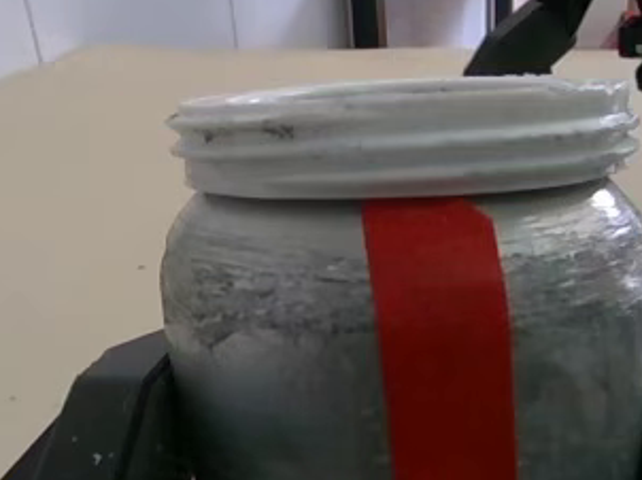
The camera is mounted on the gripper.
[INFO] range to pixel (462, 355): 65 millimetres
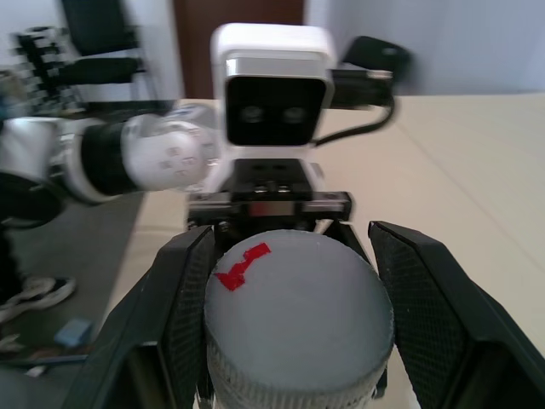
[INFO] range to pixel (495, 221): 382 millimetres
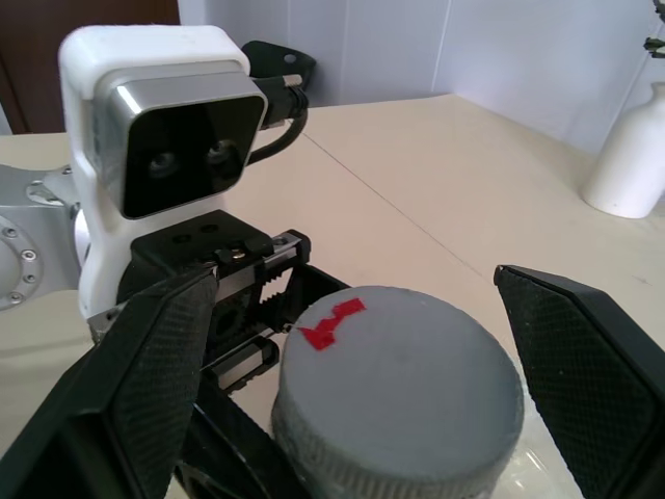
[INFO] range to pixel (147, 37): 101 millimetres
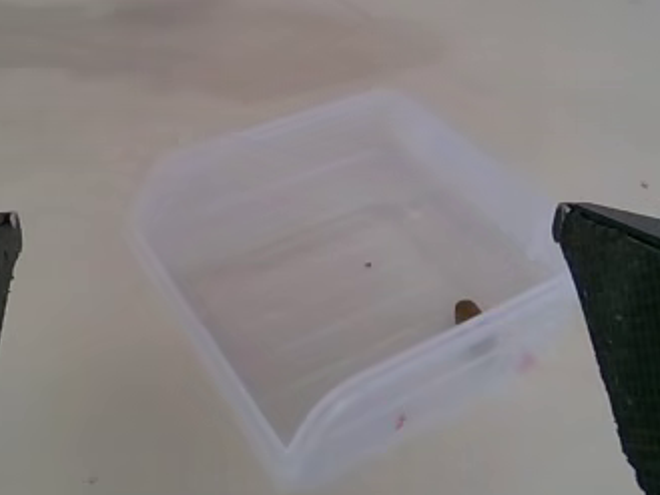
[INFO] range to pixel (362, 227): 305 millimetres
